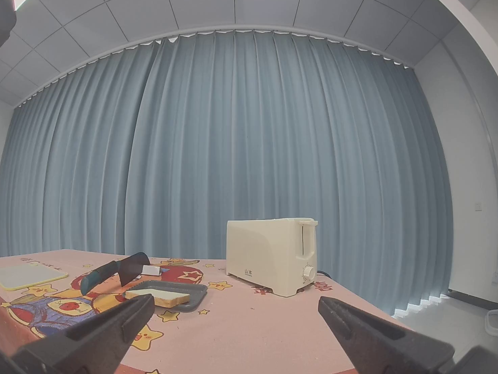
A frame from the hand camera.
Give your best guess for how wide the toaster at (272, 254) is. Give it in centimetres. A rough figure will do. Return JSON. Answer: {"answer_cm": 15}
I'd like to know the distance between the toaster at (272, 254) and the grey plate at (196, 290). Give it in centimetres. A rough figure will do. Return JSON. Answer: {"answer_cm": 18}
